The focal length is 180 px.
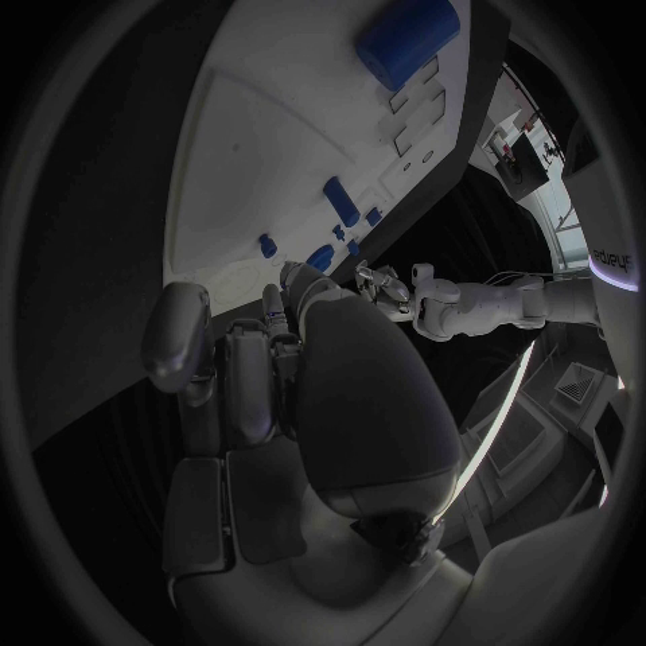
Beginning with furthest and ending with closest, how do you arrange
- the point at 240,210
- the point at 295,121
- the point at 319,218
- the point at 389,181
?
1. the point at 389,181
2. the point at 319,218
3. the point at 240,210
4. the point at 295,121

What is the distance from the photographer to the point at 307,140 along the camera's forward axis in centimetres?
9.5

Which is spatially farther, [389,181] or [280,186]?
[389,181]

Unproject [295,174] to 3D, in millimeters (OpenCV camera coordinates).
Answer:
(-17, -86, 114)

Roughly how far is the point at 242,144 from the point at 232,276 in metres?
0.135

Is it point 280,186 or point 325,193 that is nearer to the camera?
point 280,186

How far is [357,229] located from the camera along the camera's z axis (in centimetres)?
31.8

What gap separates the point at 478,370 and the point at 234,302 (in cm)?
134.9

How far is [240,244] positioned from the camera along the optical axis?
0.135 m

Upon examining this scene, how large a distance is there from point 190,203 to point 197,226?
0.017 meters

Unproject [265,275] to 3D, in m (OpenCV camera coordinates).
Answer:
(-0.073, -0.053, 0.242)

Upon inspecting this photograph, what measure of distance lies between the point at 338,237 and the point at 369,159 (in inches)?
4.37

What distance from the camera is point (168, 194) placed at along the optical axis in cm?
7.6

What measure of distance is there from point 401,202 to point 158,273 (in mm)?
435

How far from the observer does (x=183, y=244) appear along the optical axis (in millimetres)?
93

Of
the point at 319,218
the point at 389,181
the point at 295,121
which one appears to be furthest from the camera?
the point at 389,181

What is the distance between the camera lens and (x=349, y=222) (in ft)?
0.469

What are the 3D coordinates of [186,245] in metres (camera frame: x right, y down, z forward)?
(-0.087, -0.040, 0.096)

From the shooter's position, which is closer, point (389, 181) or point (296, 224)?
point (296, 224)

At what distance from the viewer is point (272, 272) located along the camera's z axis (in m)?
0.252

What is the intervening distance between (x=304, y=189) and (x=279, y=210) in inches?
1.00

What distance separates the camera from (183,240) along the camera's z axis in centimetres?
9.1

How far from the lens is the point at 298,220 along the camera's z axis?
163mm
